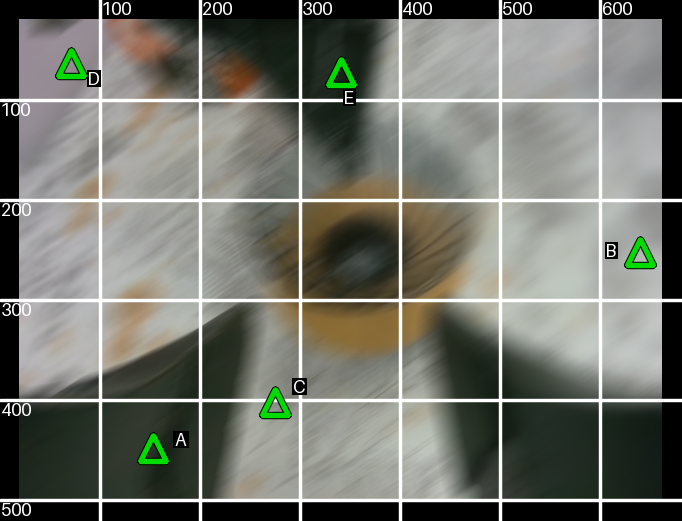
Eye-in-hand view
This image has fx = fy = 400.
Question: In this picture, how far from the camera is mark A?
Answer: 7.1 centimetres

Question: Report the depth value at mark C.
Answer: 32.1 centimetres

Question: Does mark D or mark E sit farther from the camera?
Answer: mark D

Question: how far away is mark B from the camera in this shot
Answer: 32.5 centimetres

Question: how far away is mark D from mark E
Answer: 54.1 centimetres

